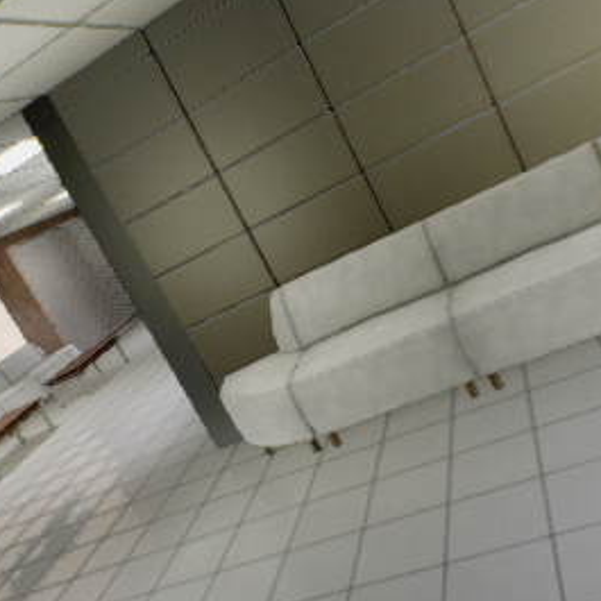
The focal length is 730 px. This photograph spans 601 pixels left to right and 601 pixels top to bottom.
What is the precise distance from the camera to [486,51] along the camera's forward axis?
16.4ft

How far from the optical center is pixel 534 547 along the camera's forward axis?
126 inches

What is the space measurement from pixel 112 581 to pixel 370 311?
2676mm

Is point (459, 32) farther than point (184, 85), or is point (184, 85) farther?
point (184, 85)

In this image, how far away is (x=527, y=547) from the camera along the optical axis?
323 centimetres

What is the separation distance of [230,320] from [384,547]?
8.93 ft

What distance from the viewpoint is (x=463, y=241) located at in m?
5.19

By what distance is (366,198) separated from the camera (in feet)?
17.9

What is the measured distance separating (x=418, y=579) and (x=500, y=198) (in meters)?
2.78

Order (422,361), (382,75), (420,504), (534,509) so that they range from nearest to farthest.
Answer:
(534,509)
(420,504)
(422,361)
(382,75)

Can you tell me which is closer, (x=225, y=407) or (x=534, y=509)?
(x=534, y=509)

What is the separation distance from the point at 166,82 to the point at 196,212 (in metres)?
0.99

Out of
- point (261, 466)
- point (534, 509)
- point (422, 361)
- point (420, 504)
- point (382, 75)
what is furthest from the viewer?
point (261, 466)

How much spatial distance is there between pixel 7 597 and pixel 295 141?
13.8 feet

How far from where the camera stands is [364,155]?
537 centimetres

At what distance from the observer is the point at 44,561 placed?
232 inches

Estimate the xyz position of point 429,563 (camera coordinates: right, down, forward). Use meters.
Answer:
(0.61, 1.26, 3.44)

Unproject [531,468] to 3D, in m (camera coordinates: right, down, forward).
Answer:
(1.19, 0.88, 3.80)

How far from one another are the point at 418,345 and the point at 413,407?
0.63 metres

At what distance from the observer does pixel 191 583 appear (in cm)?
435

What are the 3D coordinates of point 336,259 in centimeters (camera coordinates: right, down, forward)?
(27, -30, 566)

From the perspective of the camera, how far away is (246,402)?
17.6 feet

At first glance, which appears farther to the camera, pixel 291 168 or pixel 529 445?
pixel 291 168
